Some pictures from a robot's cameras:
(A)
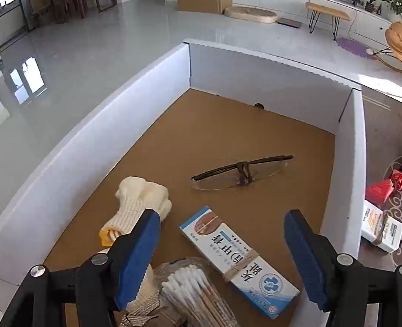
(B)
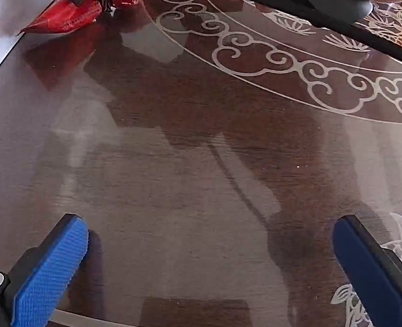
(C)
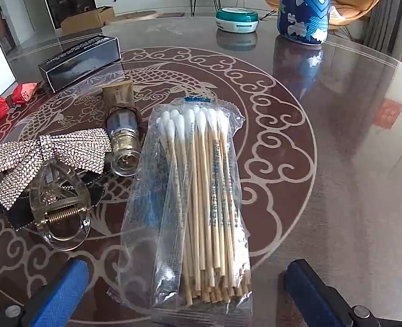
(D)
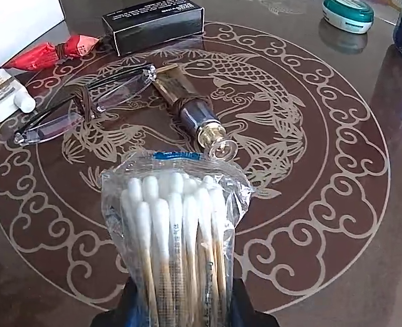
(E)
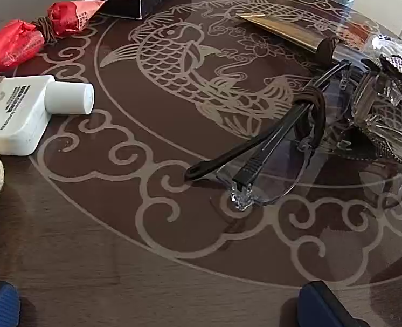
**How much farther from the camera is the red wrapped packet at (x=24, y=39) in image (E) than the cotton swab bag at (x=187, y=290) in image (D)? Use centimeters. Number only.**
9

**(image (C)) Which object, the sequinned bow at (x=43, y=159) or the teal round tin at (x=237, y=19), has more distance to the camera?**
teal round tin

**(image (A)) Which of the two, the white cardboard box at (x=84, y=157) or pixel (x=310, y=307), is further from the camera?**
white cardboard box at (x=84, y=157)

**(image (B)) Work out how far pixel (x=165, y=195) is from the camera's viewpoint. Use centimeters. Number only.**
13

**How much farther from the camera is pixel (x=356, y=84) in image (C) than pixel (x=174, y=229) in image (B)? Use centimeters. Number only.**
13

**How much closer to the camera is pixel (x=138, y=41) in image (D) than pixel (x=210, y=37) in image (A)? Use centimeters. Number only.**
159

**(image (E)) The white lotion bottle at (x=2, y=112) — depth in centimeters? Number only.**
14

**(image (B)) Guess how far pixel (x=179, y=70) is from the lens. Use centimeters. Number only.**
17

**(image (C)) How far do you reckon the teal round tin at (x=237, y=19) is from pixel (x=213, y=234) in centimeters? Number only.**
35

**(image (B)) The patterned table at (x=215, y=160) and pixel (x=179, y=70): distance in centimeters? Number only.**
7

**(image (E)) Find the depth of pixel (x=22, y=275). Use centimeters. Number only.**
11

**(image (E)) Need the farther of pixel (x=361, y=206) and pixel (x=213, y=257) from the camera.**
pixel (x=361, y=206)

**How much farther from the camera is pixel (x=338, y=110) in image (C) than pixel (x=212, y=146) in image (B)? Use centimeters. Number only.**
6

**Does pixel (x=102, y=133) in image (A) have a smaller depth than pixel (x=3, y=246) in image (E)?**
No

